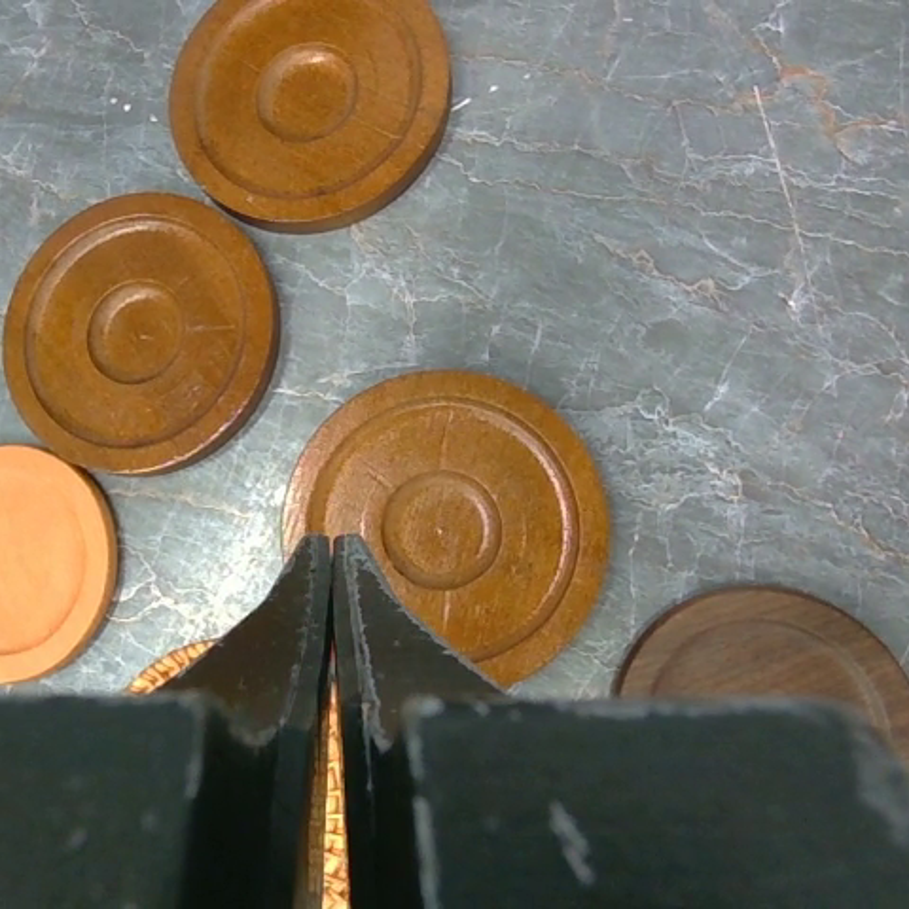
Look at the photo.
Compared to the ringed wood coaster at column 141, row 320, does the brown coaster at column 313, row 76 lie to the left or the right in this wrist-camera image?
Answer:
right
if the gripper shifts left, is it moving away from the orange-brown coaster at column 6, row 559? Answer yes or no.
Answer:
no
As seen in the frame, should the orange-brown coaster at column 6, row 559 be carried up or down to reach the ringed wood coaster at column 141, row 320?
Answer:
up
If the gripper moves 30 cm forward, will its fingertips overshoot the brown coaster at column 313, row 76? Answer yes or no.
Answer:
yes
